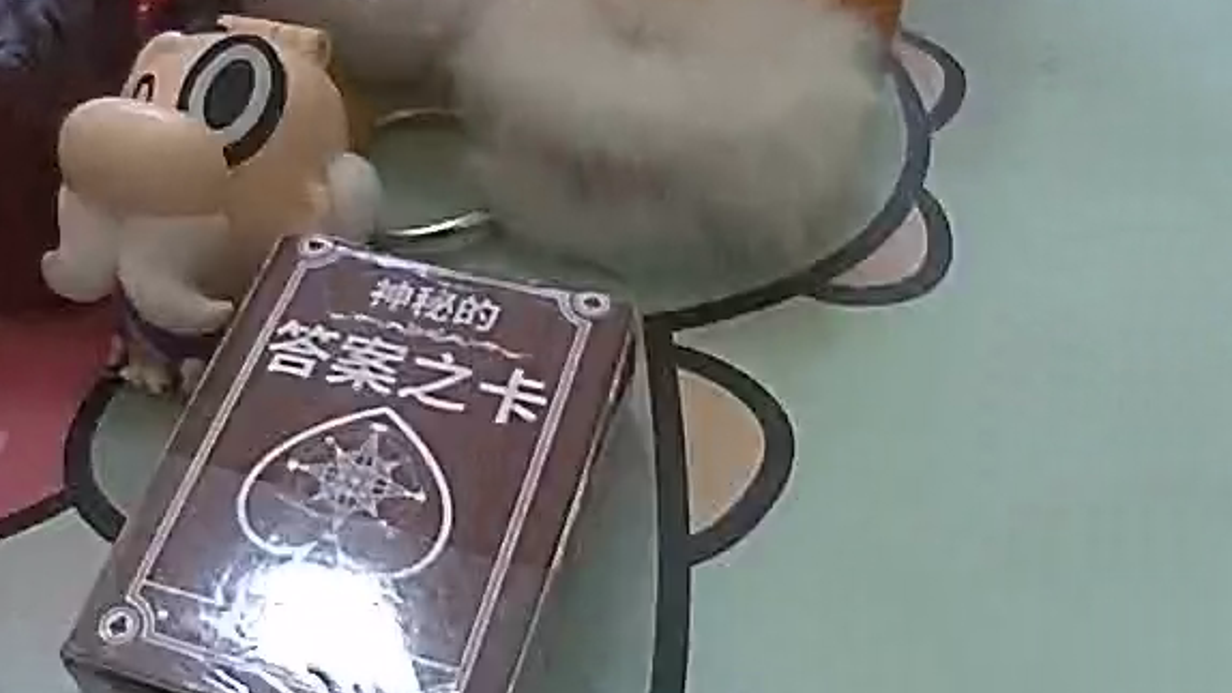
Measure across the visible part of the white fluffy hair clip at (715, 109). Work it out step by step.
Physical size: about 5.2 cm
Opposite edges: (464, 37), (868, 154)
Size in pixels = sqrt((868 - 464)^2 + (154 - 37)^2) = 421 px
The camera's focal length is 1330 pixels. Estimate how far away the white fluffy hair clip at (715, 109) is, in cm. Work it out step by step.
Depth = focal length * physical size / size in pixels = 1330 * 5.2 / 421 = 16.4 cm
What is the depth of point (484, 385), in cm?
13.4
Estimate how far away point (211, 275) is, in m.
0.151
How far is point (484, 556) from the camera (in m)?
0.123
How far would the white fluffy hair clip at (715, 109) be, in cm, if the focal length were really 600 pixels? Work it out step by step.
Depth = focal length * physical size / size in pixels = 600 * 5.2 / 421 = 7.4 cm
